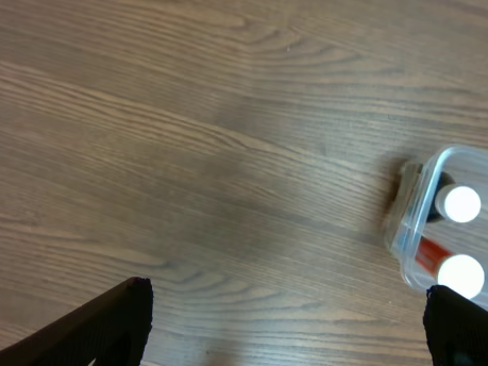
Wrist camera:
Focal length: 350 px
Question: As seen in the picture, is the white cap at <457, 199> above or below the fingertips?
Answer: Above.

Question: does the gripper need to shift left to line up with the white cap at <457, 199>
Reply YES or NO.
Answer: NO.

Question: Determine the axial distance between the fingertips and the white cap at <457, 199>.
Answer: About 0.172 m.

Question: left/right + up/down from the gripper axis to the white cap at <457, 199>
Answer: 0.139 m right, 0.069 m down.

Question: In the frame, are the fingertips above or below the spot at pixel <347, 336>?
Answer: Above.

